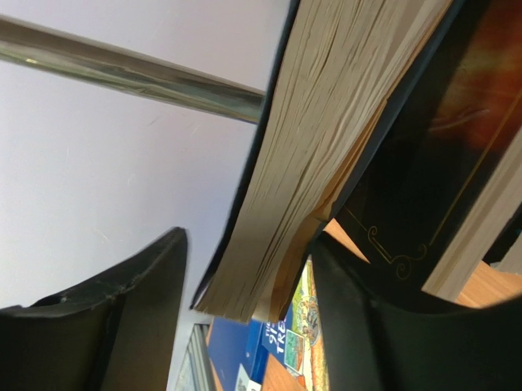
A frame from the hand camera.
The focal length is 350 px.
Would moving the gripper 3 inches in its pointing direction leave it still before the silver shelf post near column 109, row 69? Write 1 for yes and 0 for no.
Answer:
1
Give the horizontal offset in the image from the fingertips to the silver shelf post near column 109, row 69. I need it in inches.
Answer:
Left 3.4 inches
